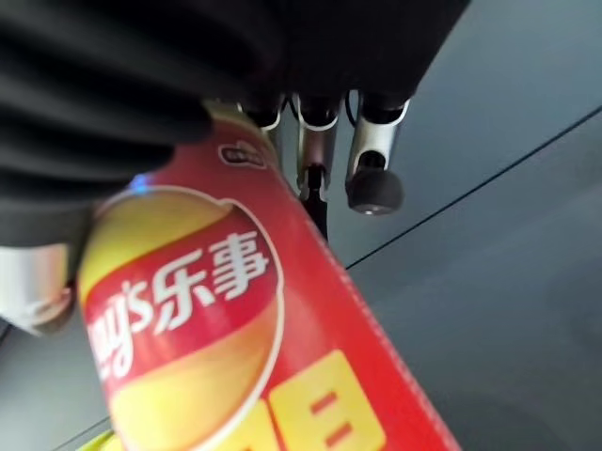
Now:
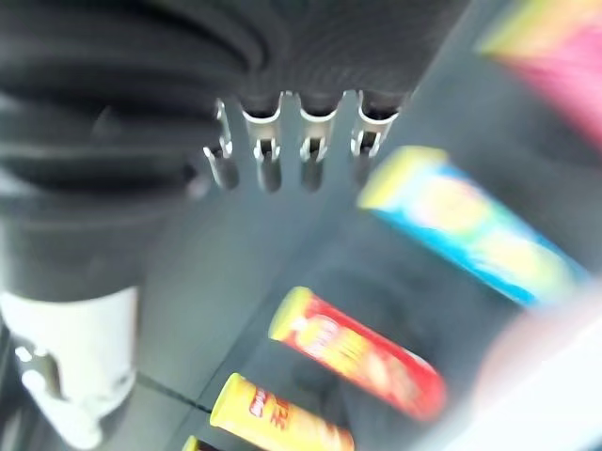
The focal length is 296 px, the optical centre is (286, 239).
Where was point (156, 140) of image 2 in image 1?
on the gripper
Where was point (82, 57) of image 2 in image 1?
on the gripper
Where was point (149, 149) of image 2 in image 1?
on the gripper
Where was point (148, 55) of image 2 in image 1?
on the gripper
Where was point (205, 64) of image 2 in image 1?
on the gripper
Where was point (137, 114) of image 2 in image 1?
on the gripper
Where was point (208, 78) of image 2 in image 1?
on the gripper
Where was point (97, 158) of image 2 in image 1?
on the gripper
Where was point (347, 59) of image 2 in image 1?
on the gripper
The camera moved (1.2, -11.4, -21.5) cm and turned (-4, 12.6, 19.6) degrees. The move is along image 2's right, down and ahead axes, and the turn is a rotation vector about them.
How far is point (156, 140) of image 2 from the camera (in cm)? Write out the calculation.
Same point in image 1: it moves with the camera, so can't triangulate
Depth ≈ 6.4 cm
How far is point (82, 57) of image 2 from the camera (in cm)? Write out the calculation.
Same point in image 1: it moves with the camera, so can't triangulate
Depth ≈ 4.7 cm
